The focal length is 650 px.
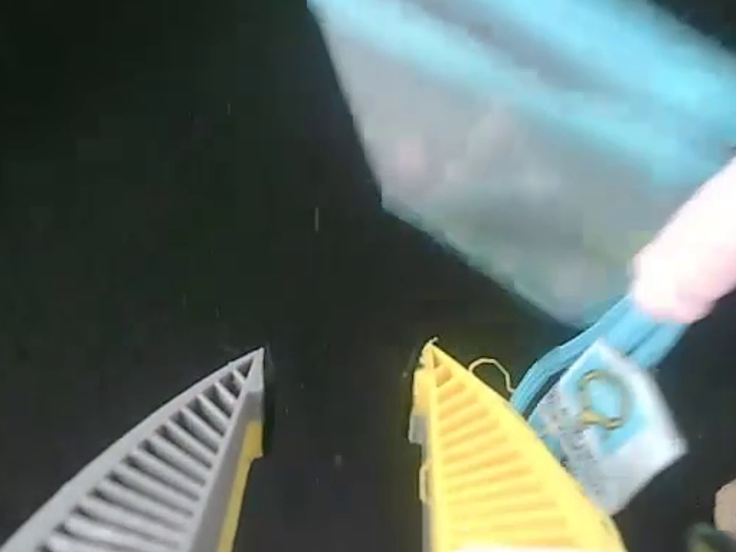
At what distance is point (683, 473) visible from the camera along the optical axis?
1.033 feet

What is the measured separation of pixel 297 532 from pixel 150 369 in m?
0.115

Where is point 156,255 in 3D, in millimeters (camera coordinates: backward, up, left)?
(-367, 11, 120)

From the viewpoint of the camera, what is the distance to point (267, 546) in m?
0.319

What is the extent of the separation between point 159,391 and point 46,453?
66 mm

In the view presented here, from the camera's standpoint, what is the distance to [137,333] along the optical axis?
0.355 metres

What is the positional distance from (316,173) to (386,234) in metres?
0.055

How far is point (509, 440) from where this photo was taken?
3.99 inches

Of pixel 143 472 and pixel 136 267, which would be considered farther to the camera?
pixel 136 267

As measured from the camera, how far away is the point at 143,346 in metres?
0.353

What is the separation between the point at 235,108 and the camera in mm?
390

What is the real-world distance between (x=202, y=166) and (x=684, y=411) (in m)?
0.286

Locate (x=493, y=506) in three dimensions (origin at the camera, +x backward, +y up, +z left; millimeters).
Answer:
(-87, -30, -16)

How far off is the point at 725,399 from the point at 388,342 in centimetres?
16.3

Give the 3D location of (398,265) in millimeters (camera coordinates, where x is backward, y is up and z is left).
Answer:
(-355, 5, -16)

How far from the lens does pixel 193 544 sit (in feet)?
0.289

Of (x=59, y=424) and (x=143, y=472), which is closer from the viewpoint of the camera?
(x=143, y=472)

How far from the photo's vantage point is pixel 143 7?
0.416 meters

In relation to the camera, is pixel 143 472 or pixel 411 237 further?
pixel 411 237

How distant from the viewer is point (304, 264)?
360mm

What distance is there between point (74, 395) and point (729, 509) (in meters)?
0.324
